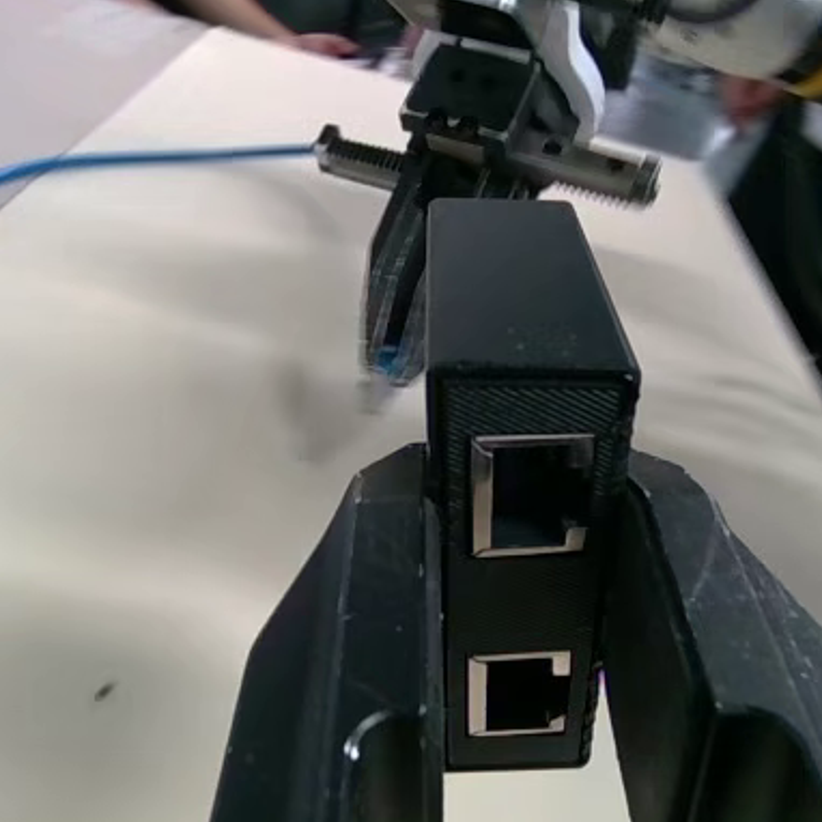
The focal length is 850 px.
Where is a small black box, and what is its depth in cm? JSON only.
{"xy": [532, 362], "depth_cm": 7.5}
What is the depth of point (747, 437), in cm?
37.1
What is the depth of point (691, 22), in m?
0.292
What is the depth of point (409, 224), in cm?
25.8
